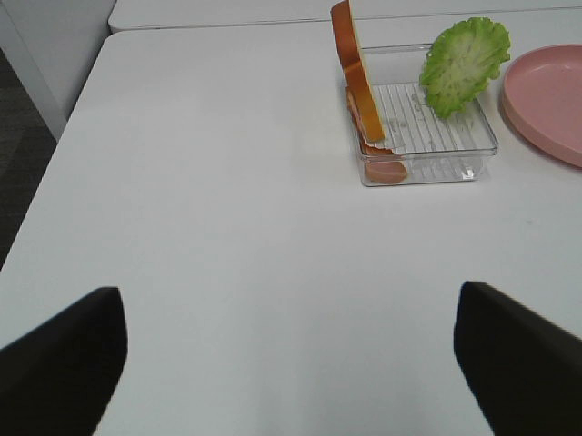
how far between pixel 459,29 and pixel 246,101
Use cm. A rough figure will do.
My estimate is 27 cm.

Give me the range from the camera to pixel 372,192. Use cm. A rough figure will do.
Estimated at 47 cm.

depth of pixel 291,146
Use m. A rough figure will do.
I'd estimate 0.52 m.

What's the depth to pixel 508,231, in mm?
Depth: 431 mm.

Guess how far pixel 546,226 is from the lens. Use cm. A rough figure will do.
I'd say 43 cm.

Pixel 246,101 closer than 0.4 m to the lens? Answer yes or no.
no

